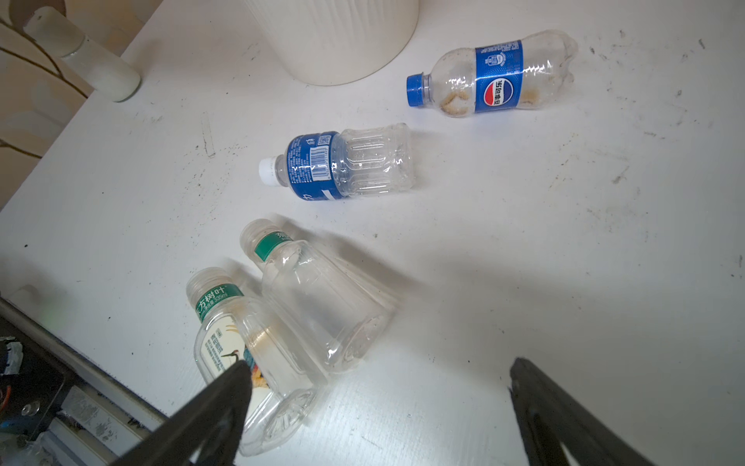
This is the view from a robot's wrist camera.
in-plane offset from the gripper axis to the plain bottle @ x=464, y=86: 3 in to the right; 3 in up
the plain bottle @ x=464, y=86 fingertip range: 10 in
